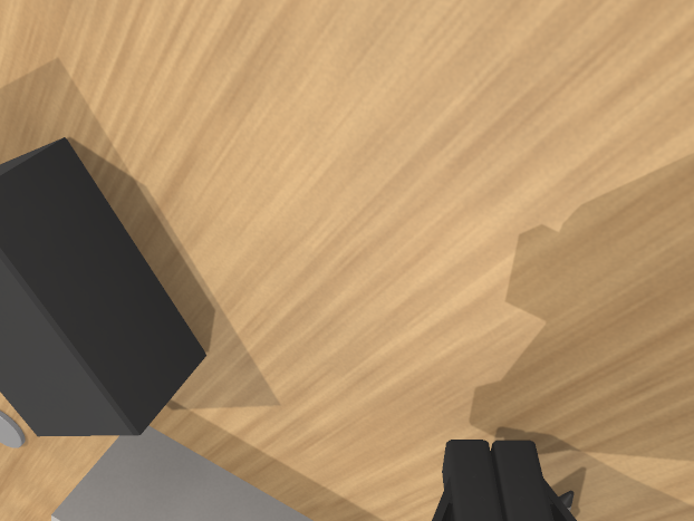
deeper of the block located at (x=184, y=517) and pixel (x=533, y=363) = block located at (x=184, y=517)
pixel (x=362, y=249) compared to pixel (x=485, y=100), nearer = pixel (x=485, y=100)
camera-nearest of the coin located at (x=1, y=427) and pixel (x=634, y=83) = pixel (x=634, y=83)
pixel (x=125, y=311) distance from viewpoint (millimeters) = 147
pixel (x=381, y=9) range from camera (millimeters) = 100
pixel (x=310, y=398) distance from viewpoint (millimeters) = 160
